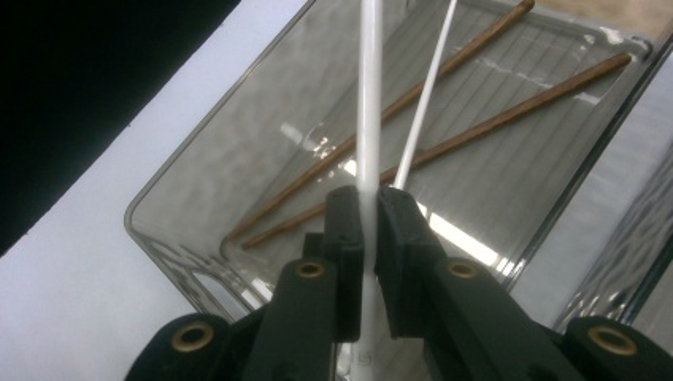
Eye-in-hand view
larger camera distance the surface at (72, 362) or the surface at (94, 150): the surface at (94, 150)
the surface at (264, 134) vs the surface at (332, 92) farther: the surface at (332, 92)
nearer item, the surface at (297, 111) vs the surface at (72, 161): the surface at (297, 111)
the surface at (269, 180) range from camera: 0.235 m
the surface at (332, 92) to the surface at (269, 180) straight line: 0.076 m
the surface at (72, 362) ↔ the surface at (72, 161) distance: 0.180 m
